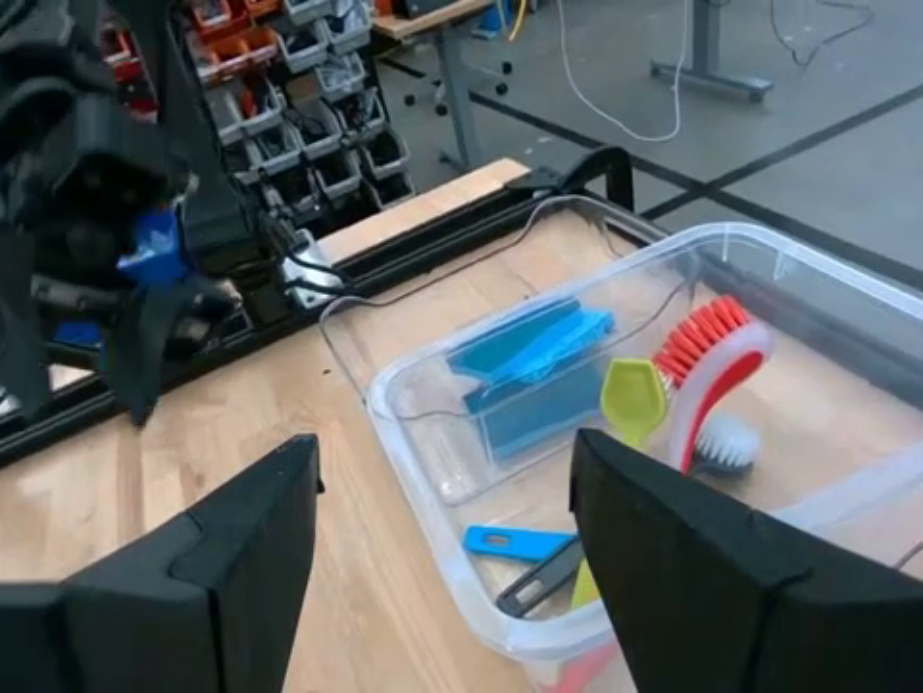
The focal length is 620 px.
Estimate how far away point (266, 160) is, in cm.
219.9
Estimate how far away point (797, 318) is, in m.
0.354
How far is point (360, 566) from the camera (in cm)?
44.3
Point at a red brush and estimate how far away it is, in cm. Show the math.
Pixel: (716, 347)
Endpoints: (660, 351), (723, 395)
Span in the image = √((723 − 660)² + (395 − 351)²) = 77 px
Physical span ≈ 4.5 cm
Depth = focal length × physical span ÷ span in the image = 620 × 4.5 ÷ 77 = 36.2 cm
